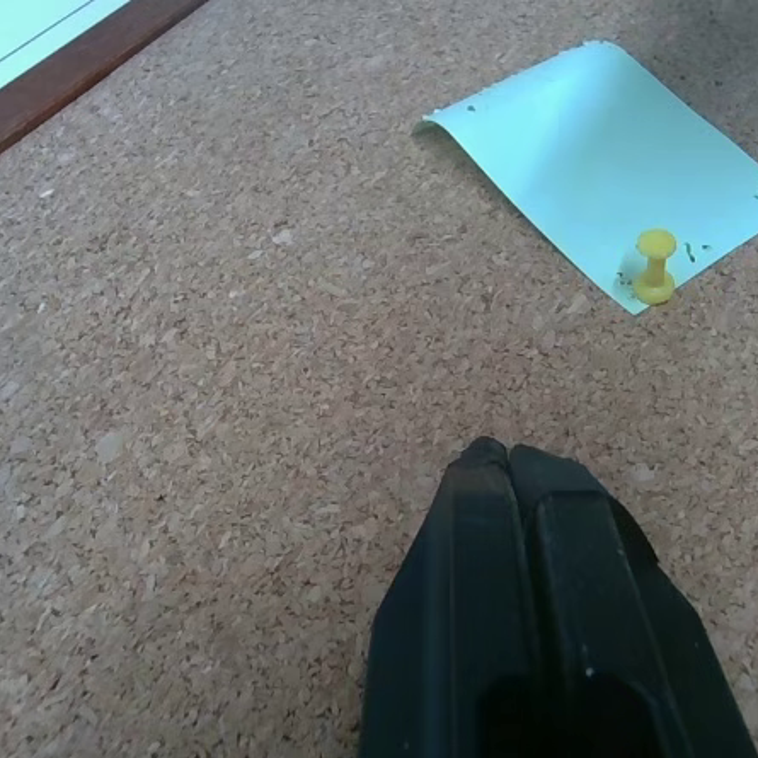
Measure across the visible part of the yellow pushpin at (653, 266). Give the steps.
Real size ≈ 1.4 cm
Endpoints: (652, 304), (655, 229)
Size in pixels = √((655 - 652)² + (304 - 229)²) = 75 px
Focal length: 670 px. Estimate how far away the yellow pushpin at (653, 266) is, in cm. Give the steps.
Distance from the camera = focal length · real size / size in pixels = 670 · 1.4 / 75 = 12.5 cm
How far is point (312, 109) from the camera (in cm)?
16.0
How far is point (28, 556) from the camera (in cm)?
10.3
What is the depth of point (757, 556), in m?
0.099
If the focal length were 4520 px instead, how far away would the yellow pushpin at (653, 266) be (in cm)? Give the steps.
Distance from the camera = focal length · real size / size in pixels = 4520 · 1.4 / 75 = 84.4 cm
